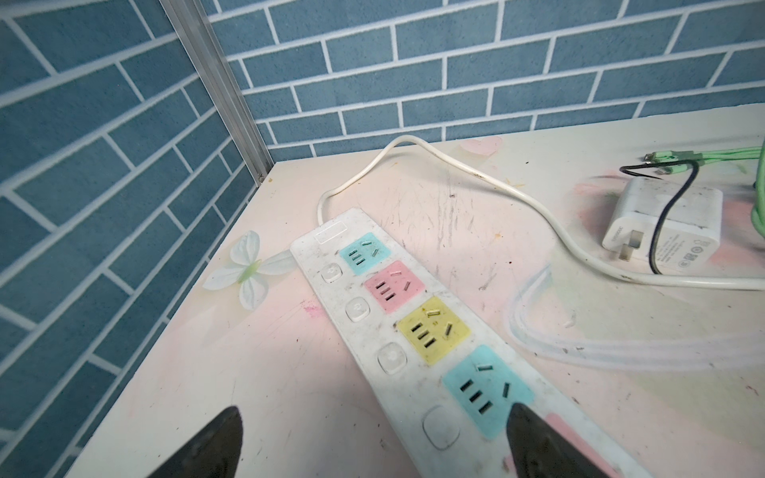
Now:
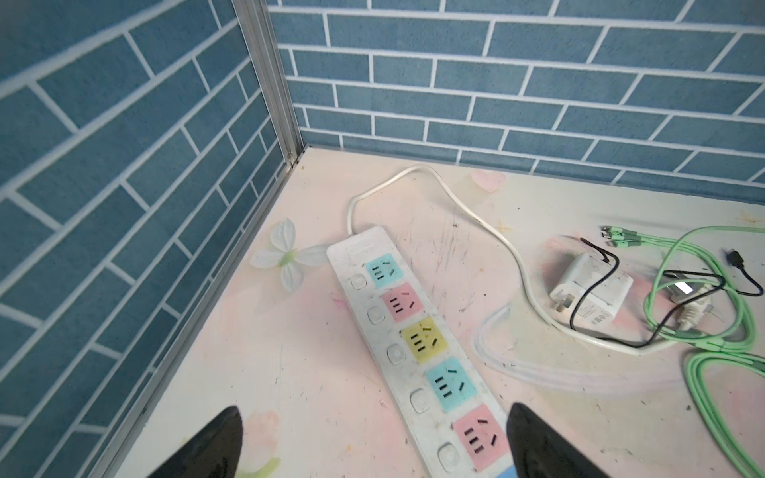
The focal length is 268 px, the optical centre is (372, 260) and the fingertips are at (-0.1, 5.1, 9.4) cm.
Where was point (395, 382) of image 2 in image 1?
[395, 402]
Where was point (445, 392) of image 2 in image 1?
[480, 405]
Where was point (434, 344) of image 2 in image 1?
[449, 332]
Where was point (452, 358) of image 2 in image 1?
[481, 347]
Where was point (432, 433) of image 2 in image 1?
out of view
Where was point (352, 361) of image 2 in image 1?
[333, 385]
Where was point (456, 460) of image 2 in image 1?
out of view
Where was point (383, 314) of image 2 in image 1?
[367, 306]
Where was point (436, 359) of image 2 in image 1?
[456, 354]
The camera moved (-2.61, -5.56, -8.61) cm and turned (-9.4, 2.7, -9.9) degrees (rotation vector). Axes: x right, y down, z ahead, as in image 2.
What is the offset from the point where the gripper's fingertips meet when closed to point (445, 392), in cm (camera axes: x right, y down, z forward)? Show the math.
Match in image 1: (480, 405)
Lens distortion: small, but non-square pixels can throw off triangulation
Depth ≈ 24.4 cm
Right of the camera ≈ 6.7 cm
Down from the camera ≈ 11.2 cm
From the fingertips = (right, down, depth) − fingertips = (6.7, 11.2, 24.4) − (-0.1, 5.1, 9.4) = (6.8, 6.1, 15.0) cm
Between the fingers? no
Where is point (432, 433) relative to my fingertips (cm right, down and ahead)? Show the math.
Match in image 1: out of view, so can't triangulate
Depth ≈ 23.3 cm
Right of the camera ≈ 5.2 cm
Down from the camera ≈ 13.9 cm
From the fingertips = (right, down, depth) − fingertips = (5.2, 13.9, 23.3) − (-0.1, 5.1, 9.4) = (5.3, 8.8, 13.9) cm
Between the fingers? no
